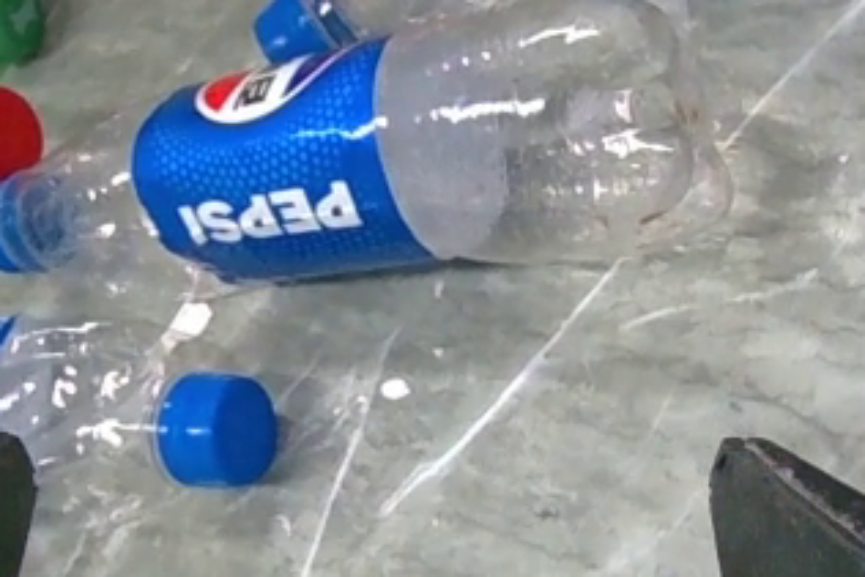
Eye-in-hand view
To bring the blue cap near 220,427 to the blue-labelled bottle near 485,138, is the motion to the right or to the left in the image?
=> Right.
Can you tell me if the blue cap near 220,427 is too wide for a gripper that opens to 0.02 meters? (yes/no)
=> Yes.
